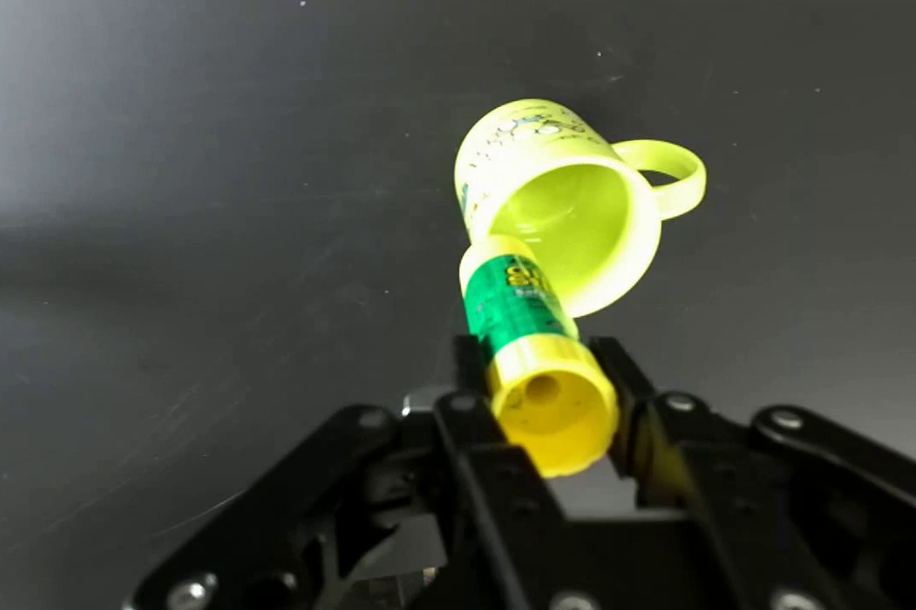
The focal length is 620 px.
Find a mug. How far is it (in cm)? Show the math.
Position in the image: (556, 192)
Endpoints: (480, 121), (655, 251)
Apparent span = √((655 - 480)² + (251 - 121)²) = 218 px
Actual span ≈ 11.5 cm
Distance = focal length · actual span / apparent span = 620 · 11.5 / 218 = 32.7 cm
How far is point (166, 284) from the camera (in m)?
0.394
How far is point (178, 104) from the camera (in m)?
0.335
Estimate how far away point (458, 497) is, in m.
0.104
